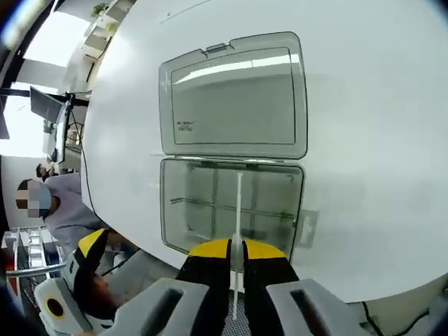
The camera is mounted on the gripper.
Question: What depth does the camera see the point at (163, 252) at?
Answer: 0.268 m.

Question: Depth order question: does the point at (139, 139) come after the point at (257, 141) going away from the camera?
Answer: Yep.

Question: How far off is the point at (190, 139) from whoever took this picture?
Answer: 0.189 m.

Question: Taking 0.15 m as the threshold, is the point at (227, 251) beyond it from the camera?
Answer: Nope.

